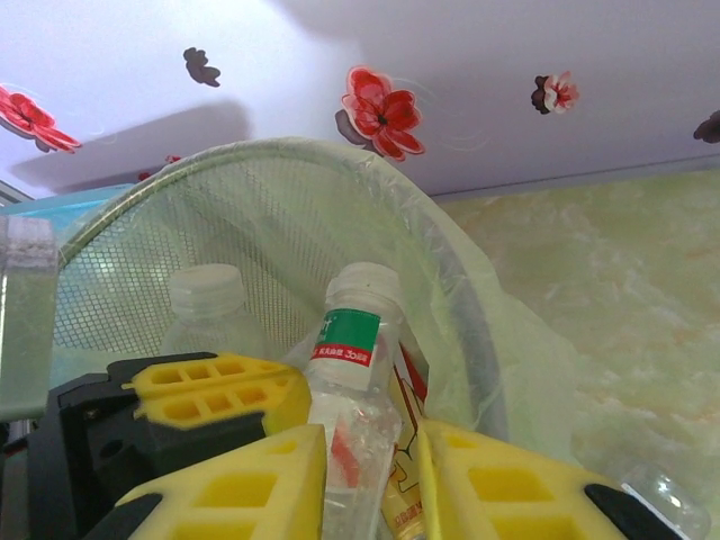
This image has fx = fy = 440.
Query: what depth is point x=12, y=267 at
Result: about 3.7 inches
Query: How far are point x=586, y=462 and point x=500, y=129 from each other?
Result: about 11.7 inches
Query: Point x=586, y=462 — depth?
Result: about 12.8 inches
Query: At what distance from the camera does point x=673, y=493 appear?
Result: about 11.7 inches
